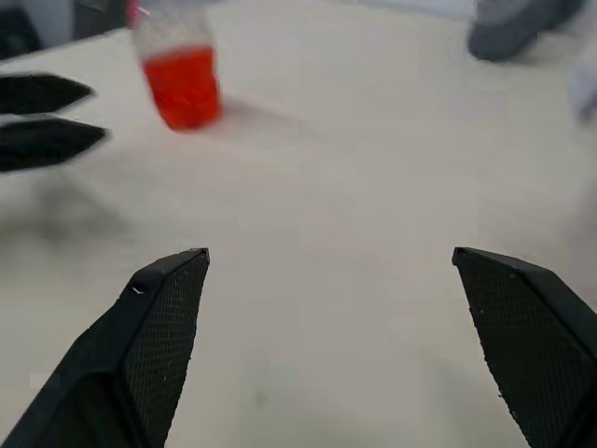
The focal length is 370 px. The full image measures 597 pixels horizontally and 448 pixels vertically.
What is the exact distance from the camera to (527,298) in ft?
0.23

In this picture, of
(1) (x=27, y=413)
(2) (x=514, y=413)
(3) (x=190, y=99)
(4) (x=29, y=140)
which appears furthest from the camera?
(3) (x=190, y=99)

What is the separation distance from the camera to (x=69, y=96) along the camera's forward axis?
0.844 ft

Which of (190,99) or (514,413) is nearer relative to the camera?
(514,413)

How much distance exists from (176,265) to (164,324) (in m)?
0.01

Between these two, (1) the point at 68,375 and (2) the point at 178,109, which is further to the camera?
(2) the point at 178,109

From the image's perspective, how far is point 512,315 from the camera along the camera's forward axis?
76mm

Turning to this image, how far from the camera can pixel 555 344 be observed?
0.209 ft

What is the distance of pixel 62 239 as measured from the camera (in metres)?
0.25

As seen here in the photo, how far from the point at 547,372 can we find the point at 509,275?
2.0cm

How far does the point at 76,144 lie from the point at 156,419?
8.79 inches

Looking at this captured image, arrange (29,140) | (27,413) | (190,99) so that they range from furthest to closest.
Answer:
(190,99) > (29,140) > (27,413)

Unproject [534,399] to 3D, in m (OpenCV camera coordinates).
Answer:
(0.046, 0.033, 0.069)

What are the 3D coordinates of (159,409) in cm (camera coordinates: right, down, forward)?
(-2.5, 3.5, 6.8)

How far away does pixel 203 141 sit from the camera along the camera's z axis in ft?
1.17

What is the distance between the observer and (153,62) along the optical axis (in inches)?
12.22

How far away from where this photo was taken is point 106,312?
0.07m

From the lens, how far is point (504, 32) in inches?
16.38

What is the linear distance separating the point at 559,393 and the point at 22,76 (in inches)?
12.29

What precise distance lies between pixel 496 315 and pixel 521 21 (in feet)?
1.49

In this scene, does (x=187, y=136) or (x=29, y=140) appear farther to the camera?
(x=187, y=136)

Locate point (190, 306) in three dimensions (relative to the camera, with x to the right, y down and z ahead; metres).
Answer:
(-0.025, 0.020, 0.089)

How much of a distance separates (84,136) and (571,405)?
0.886 feet
